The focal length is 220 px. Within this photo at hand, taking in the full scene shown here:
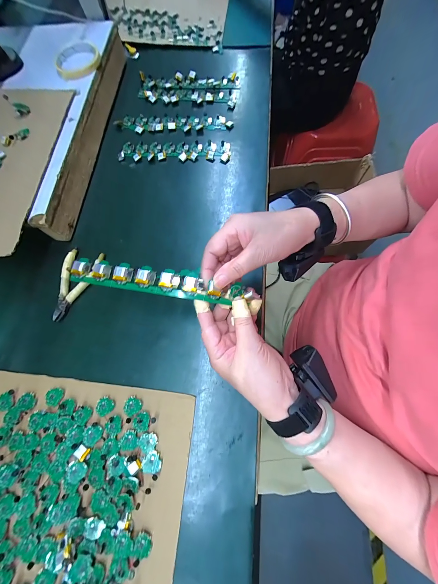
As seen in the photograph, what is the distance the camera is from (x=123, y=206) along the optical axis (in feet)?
1.39

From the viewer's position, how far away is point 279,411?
0.754ft

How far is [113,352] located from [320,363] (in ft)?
0.96

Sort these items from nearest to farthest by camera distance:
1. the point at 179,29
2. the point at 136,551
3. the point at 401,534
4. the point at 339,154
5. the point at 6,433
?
the point at 401,534 → the point at 136,551 → the point at 6,433 → the point at 179,29 → the point at 339,154

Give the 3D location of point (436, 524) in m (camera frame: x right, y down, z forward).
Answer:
(0.204, 0.218, 0.210)

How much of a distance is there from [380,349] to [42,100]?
0.70 meters

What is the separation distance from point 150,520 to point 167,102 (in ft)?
2.42

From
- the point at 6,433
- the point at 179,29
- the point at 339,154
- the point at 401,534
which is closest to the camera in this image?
the point at 401,534

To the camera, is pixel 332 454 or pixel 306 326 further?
pixel 306 326

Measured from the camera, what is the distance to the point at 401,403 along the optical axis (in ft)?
0.75

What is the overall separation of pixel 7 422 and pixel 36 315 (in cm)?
15.3

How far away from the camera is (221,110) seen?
477 millimetres

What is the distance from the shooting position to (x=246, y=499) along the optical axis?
0.29 meters

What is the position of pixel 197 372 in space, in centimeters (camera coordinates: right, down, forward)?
(-3.2, 12.0, 33.3)

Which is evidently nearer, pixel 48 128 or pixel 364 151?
pixel 48 128

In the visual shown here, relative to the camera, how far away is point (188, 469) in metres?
0.30

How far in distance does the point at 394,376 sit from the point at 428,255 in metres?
0.13

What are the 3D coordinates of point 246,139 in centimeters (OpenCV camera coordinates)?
(5.5, -31.0, 45.5)

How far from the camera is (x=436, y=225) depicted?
227 millimetres

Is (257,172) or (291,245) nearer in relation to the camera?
(291,245)

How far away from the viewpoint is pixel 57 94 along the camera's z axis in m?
0.43

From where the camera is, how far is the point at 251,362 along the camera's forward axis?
23.1 cm

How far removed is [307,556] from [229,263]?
124.7cm
